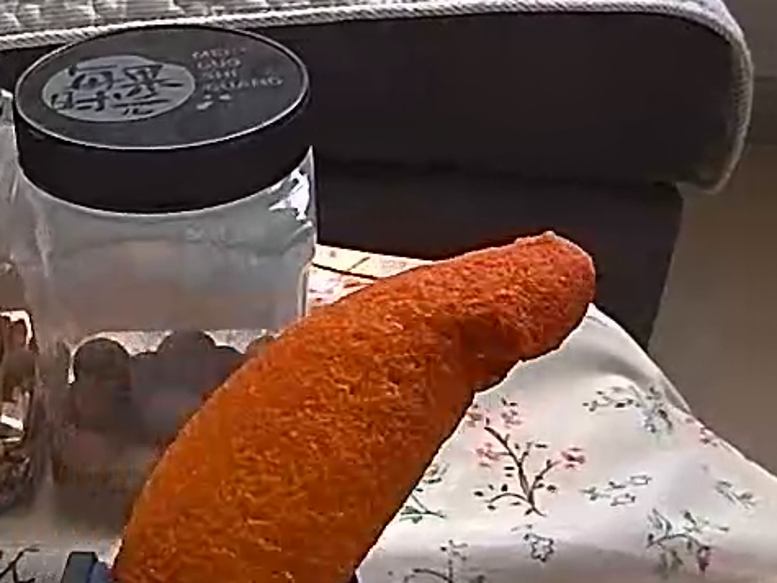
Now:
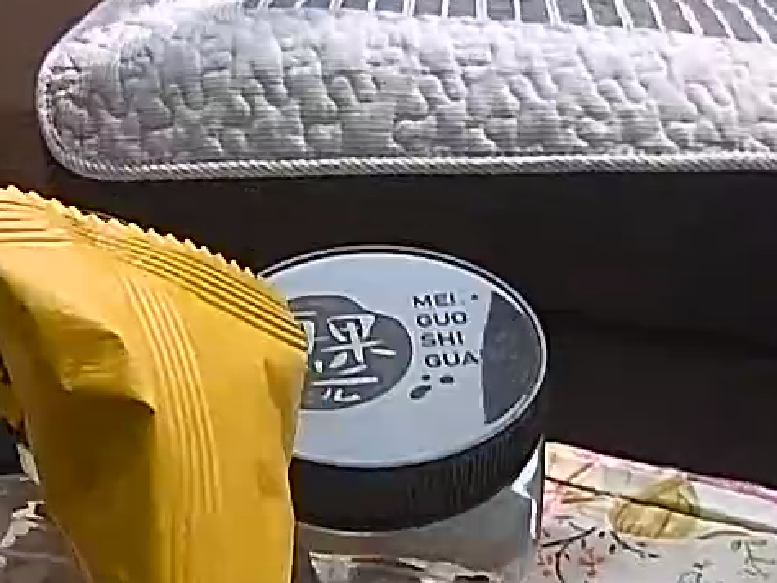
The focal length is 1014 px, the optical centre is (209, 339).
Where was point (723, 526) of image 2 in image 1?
hidden
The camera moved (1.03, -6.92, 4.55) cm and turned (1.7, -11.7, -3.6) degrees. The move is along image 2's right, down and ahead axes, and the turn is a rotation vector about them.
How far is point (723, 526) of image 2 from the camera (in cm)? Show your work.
Same point in image 1: hidden, so can't triangulate
Depth by eye ~ 36.8 cm
